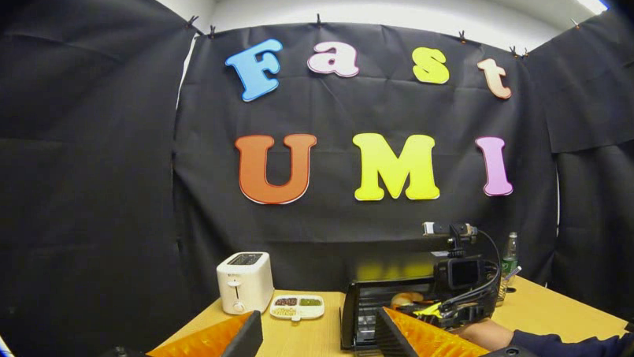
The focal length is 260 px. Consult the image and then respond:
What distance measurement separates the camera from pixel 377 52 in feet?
3.34

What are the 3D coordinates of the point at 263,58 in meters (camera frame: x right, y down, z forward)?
(-0.243, -0.627, 1.014)

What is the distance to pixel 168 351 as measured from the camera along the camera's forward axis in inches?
2.78

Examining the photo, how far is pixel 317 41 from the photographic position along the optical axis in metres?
1.04

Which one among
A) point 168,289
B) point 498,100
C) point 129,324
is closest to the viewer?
point 129,324

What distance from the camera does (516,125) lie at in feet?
2.87

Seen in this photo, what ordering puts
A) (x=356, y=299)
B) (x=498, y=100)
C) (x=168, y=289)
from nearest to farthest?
(x=356, y=299) < (x=168, y=289) < (x=498, y=100)

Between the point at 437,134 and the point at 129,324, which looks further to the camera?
the point at 437,134

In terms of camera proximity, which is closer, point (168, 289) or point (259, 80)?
point (168, 289)

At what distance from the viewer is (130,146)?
660mm

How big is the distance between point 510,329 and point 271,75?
1.27m

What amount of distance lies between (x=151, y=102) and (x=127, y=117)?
0.13m

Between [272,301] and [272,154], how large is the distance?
58.3 cm

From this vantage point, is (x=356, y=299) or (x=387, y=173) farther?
(x=387, y=173)

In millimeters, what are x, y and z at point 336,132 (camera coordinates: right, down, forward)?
(74, -199, 943)

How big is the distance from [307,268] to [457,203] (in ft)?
2.06

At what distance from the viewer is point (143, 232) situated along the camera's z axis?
67.8cm

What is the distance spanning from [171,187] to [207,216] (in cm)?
19.0

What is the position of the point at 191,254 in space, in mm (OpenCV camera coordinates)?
(-485, 320, 839)

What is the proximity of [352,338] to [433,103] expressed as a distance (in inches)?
40.28

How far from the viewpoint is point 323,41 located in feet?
3.41

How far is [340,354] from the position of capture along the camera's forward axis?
1.199ft

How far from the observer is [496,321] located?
1.248 feet
